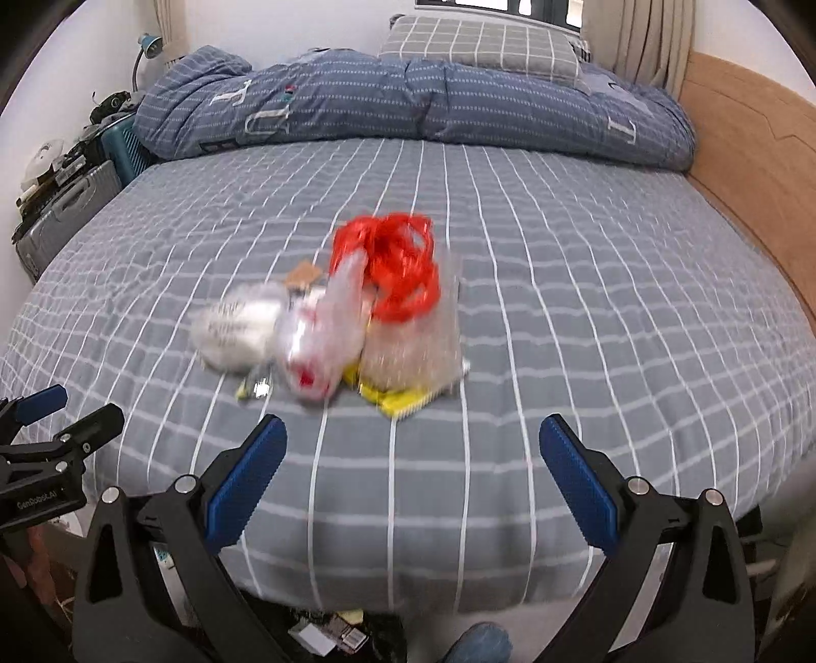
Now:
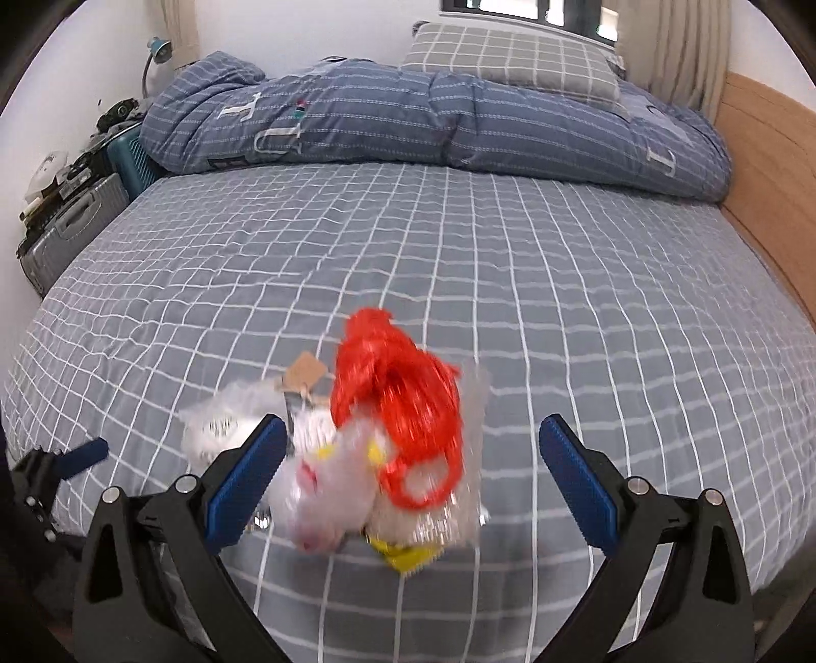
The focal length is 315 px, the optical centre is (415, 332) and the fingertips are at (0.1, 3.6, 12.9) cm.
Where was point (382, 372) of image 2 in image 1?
[372, 239]
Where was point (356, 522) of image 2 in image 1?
[350, 351]
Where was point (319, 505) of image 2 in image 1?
[317, 335]
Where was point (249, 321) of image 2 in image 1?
[251, 249]
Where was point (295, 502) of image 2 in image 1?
[296, 337]
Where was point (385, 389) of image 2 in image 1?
[374, 258]
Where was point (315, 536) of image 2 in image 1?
[313, 363]
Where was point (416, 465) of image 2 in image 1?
[400, 301]
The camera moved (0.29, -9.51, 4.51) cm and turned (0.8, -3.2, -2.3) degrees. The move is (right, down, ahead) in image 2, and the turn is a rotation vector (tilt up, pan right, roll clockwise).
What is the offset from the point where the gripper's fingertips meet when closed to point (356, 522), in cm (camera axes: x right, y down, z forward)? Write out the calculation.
In image 1: (350, 351)
Lens distortion: too large to triangulate
Depth ≈ 15.3 cm
Right of the camera ≈ -3.4 cm
Down from the camera ≈ 10.8 cm
From the fingertips = (right, down, depth) - fingertips = (-3.4, 10.8, 15.3) - (0.1, 3.6, 12.9) = (-3.5, 7.2, 2.4) cm
Would the fingertips close on that exact spot? no
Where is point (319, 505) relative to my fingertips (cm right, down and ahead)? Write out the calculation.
In image 1: (317, 335)
Lens distortion: too large to triangulate
Depth ≈ 14.7 cm
Right of the camera ≈ -5.3 cm
Down from the camera ≈ 9.4 cm
From the fingertips = (right, down, depth) - fingertips = (-5.3, 9.4, 14.7) - (0.1, 3.6, 12.9) = (-5.4, 5.8, 1.8) cm
Would the fingertips close on that exact spot? no
